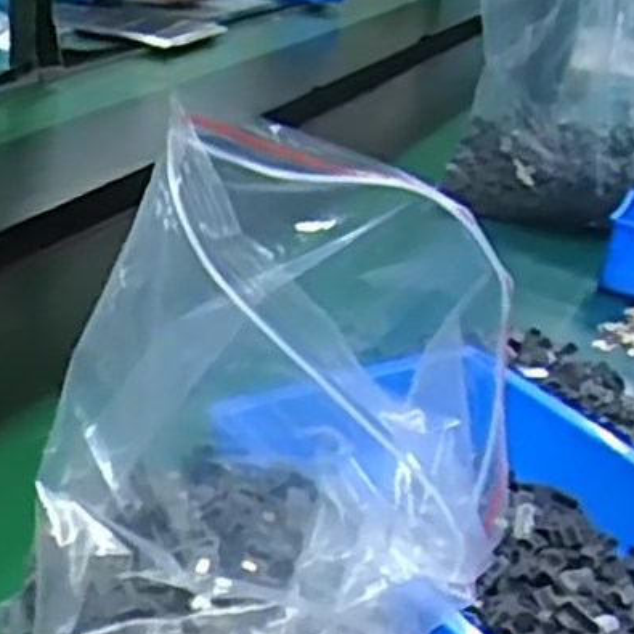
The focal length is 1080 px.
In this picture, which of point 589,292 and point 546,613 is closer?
point 546,613

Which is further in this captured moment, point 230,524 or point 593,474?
point 593,474

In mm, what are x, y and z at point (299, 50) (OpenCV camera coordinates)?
(-35, -532, 2169)

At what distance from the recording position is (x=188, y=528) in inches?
17.49

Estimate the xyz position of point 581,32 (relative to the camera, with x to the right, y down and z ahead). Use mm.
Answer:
(276, -296, 1137)

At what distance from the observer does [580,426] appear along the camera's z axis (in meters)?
0.644

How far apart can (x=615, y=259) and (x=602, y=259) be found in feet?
0.139

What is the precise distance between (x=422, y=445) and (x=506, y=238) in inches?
27.82

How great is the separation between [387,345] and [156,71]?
1.396 metres

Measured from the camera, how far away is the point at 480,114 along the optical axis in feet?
3.958

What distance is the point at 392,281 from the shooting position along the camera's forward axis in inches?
17.44

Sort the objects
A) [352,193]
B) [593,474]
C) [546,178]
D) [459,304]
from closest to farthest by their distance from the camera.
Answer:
[352,193], [459,304], [593,474], [546,178]

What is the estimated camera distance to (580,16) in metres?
1.122

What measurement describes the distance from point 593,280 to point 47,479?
75.9cm

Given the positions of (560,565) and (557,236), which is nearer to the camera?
(560,565)

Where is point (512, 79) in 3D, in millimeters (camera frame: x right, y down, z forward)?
(209, -254, 1165)

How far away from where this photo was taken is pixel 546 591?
0.545 meters

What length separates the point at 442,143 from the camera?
1224mm

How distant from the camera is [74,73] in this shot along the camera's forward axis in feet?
5.413

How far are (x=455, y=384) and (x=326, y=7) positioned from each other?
2.025 m

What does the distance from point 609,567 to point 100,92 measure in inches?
52.25

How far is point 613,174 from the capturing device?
3.672 ft

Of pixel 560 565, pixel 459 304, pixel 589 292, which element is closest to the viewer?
pixel 459 304
